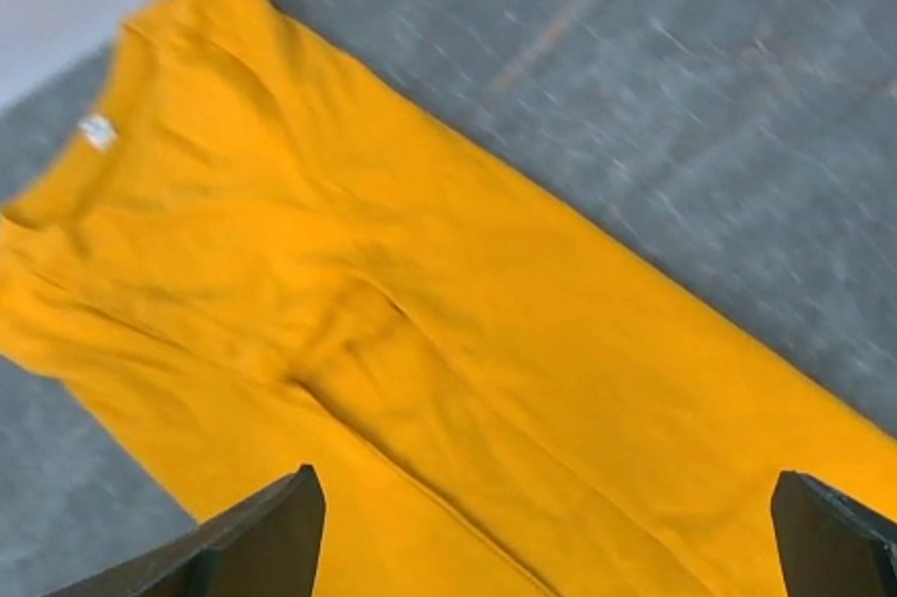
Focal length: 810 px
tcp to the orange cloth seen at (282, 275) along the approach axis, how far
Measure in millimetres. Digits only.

239

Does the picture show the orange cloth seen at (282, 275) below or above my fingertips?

above

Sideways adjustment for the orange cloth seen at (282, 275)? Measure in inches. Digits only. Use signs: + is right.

-5.6

